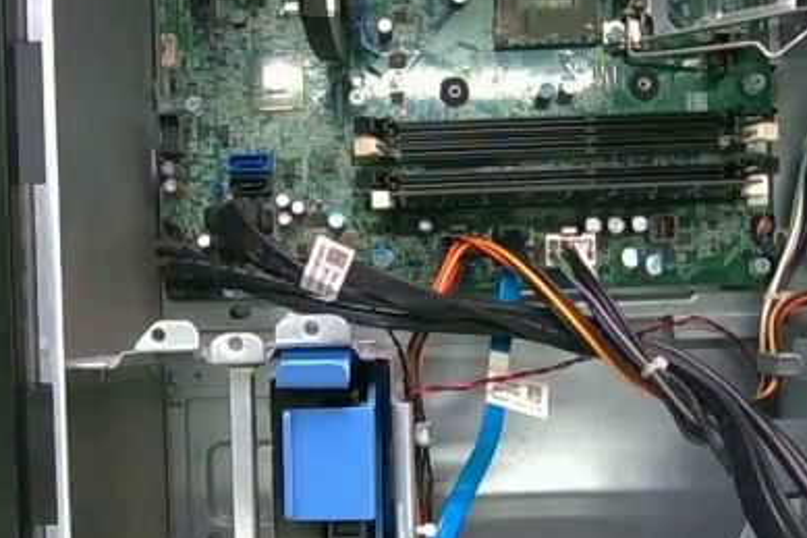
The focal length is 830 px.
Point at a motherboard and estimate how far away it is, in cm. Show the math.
Pixel: (397, 63)
Endpoints: (156, 61), (768, 61)
Apparent size = 768 - 156 = 612 px
Real size ~ 24.4 cm
Depth = focal length * real size / apparent size = 830 * 24.4 / 612 = 33.1 cm
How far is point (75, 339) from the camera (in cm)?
19.8
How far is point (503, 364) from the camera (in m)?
0.284
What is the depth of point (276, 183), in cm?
33.2
